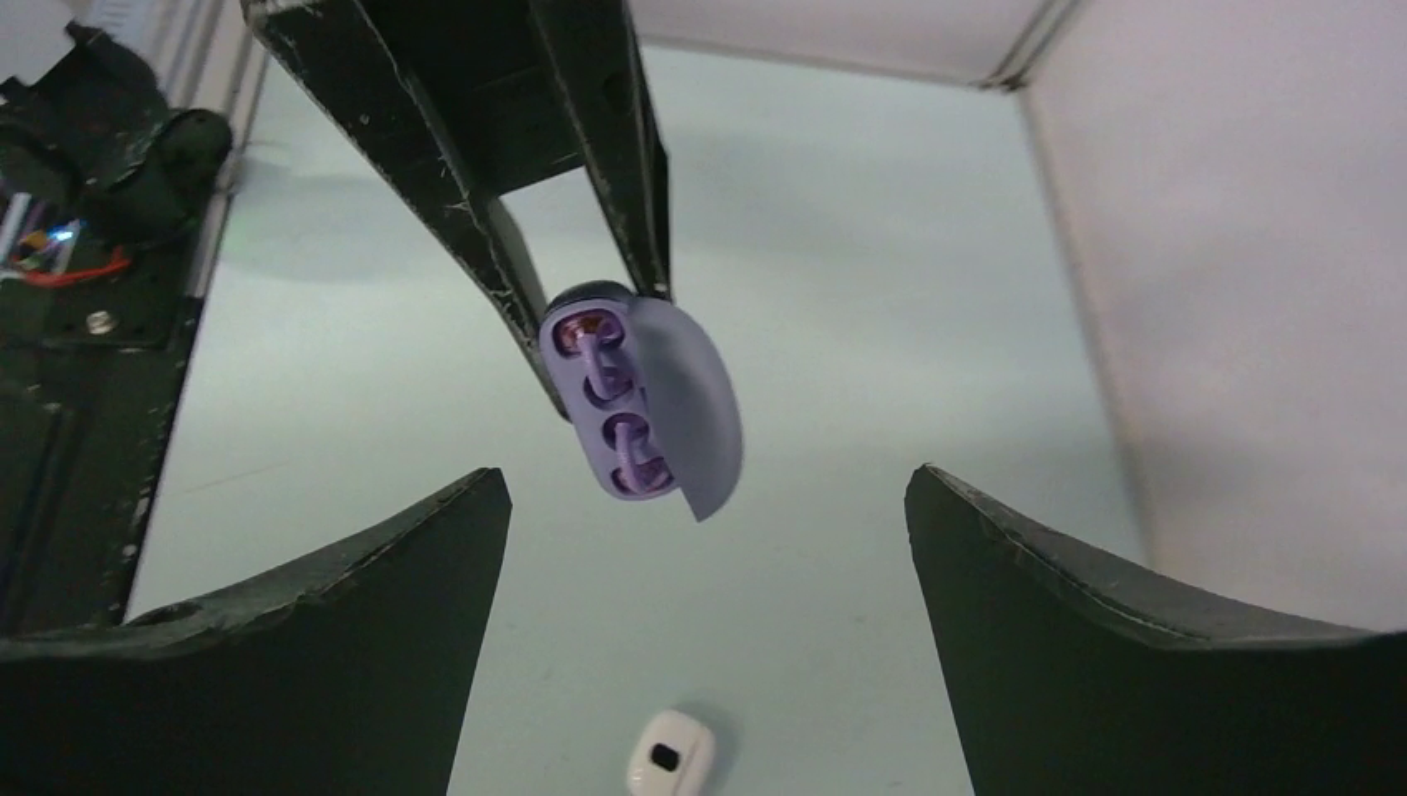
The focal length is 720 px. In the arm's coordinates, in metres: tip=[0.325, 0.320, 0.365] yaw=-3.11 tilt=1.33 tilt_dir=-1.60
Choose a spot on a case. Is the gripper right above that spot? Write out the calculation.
Case: pixel (639, 398)
Going straight down, the gripper lands at: (579, 650)
Offset right in the picture ~ -0.012 m (as if seen from straight overhead; perspective puts the point's pixel right of the landing spot)
Offset up in the picture ~ 0.028 m
Picture right, in the arm's axes = (cos(yaw), sin(yaw)) = (cos(-3.11), sin(-3.11)) = (-1.000, -0.032)
Picture up, in the arm's axes = (-sin(yaw), cos(yaw)) = (0.032, -1.000)
Move = offset right * picture right + offset up * picture up = -0.012 * (-1.000, -0.032) + 0.028 * (0.032, -1.000) = (0.013, -0.028) m
New position = tip + move = (0.325, 0.320) + (0.013, -0.028) = (0.338, 0.292) m
Length of the move = sqrt(0.013**2 + (-0.028)**2) = 0.031 m
Lined up (within 0.02 m)? 0.031 >= 0.02, so no
